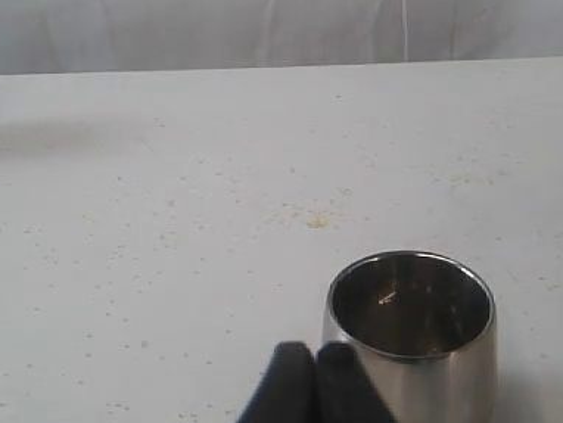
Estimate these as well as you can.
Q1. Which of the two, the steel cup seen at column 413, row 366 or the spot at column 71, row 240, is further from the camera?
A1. the spot at column 71, row 240

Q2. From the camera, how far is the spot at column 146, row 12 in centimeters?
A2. 77.1 centimeters

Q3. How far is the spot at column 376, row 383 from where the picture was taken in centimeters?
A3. 27.6 centimeters

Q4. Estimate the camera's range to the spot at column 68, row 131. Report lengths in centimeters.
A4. 61.9 centimeters

